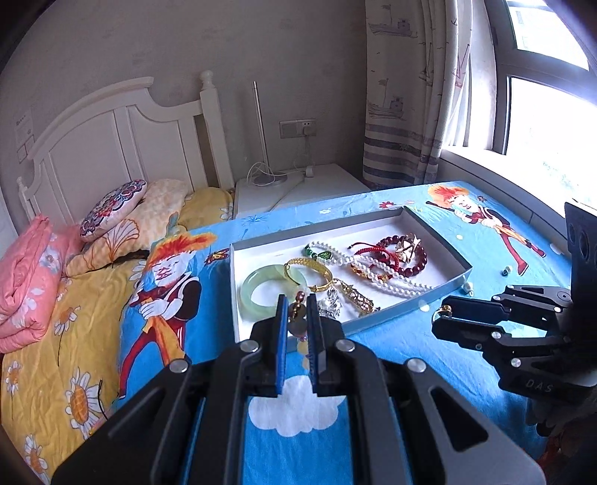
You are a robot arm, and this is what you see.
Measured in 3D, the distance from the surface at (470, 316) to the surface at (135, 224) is 0.88 meters.
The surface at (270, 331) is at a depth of 0.09 meters.
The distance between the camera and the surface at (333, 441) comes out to 0.14 meters.
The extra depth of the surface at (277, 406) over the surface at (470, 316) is 0.03 meters.
